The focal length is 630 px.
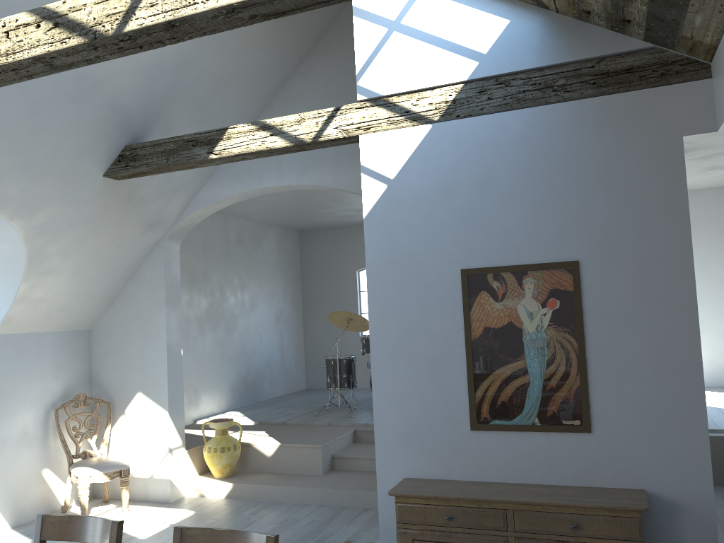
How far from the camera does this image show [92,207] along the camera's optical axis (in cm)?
550

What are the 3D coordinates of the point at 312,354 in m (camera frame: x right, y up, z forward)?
(-0.92, -1.54, 11.60)

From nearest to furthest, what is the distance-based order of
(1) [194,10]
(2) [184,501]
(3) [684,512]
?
(1) [194,10] → (3) [684,512] → (2) [184,501]

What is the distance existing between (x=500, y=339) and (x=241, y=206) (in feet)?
18.9

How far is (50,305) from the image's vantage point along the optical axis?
609cm

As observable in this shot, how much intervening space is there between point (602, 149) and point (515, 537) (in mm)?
2368

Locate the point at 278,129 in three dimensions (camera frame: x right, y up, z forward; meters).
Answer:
(-0.63, 1.07, 4.71)

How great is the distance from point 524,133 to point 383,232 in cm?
114

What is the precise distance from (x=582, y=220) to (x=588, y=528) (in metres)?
1.79

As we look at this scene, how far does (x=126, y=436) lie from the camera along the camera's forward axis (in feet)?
21.8

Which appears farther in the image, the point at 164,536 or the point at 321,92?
the point at 321,92

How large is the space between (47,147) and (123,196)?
1.05 metres

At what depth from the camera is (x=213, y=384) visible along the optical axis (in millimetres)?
8948

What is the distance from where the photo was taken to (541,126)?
3.99m

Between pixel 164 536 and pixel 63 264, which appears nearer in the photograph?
pixel 164 536

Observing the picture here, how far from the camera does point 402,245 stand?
14.1 ft

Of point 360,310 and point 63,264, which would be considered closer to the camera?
point 63,264

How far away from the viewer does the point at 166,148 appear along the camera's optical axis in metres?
5.09

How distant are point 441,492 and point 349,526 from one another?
6.28ft

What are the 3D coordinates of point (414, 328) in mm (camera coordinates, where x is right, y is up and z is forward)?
(356, -384, 4234)

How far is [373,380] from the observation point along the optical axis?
14.2ft

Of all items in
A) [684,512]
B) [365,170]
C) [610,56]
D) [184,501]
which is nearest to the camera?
[684,512]

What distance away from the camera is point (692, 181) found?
8.76m
